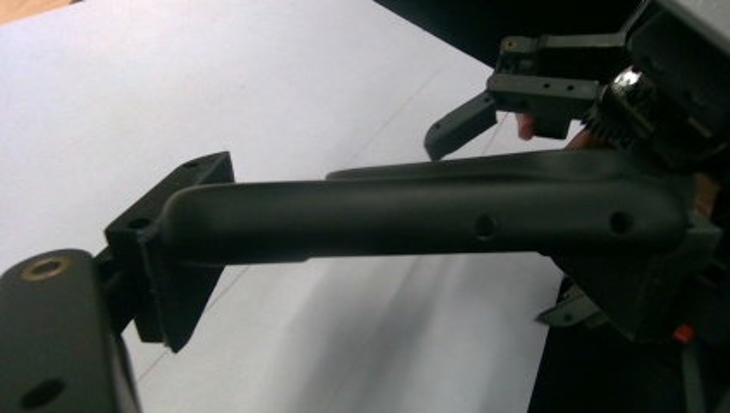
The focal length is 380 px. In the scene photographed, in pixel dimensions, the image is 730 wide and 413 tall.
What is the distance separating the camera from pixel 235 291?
0.237 metres

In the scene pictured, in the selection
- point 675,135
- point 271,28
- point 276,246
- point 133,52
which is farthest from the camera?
point 271,28

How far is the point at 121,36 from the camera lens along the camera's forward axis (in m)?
0.338

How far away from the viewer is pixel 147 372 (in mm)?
201

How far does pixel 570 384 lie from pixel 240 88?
0.355 metres

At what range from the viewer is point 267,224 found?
2.51 inches

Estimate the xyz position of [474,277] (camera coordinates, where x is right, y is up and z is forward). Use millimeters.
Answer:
(84, -55, 288)

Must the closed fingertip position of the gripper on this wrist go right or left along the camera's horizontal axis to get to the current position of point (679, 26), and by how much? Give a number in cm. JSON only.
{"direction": "right", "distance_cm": 10.6}

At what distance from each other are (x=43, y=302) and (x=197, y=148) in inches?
9.97

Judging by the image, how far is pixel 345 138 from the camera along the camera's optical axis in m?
0.336

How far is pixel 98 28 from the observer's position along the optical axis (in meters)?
0.337

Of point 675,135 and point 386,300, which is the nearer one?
point 675,135

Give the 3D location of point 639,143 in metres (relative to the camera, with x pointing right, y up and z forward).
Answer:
(0.118, 0.027, 0.159)

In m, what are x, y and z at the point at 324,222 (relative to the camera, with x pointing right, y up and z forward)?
(-0.007, -0.003, 0.063)

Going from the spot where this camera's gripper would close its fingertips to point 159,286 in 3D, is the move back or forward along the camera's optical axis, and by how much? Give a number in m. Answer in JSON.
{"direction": "back", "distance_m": 0.033}

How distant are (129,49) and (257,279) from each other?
0.825ft

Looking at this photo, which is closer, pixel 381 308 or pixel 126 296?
pixel 126 296

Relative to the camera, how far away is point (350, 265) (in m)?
0.266

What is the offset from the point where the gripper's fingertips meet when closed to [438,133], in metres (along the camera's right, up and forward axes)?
(0.033, 0.033, 0.083)

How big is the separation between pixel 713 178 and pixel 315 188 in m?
0.170

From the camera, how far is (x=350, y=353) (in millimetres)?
233

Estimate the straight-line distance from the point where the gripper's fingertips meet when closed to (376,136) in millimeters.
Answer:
247

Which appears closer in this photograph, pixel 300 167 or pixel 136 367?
pixel 136 367

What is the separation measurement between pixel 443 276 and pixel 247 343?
145mm

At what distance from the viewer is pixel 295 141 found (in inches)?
12.56

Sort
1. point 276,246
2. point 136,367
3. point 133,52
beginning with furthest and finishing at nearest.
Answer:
point 133,52, point 136,367, point 276,246

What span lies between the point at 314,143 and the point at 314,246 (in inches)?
10.59
